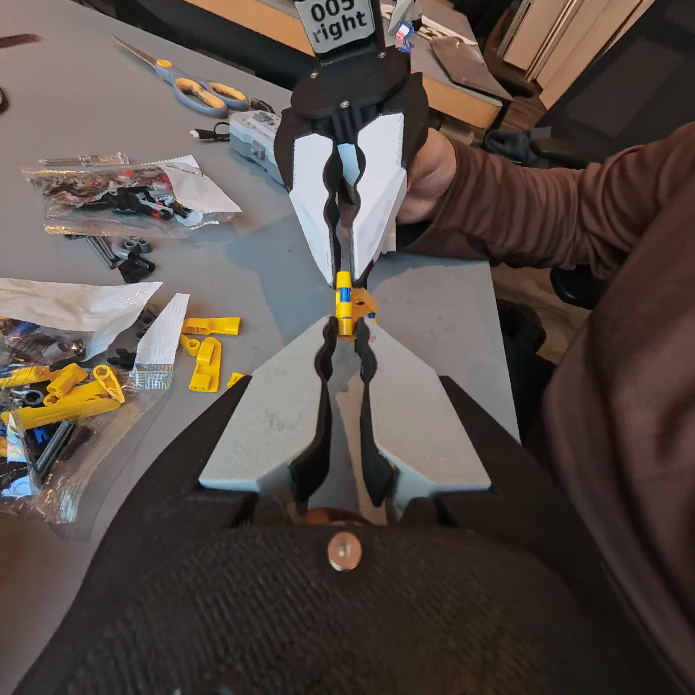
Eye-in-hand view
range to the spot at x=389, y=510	160 mm
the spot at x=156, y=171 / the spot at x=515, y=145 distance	953 mm
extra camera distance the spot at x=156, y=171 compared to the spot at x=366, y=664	204 mm
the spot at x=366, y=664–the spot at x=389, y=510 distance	132 mm
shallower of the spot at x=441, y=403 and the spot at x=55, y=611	the spot at x=441, y=403
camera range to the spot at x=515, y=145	820 mm
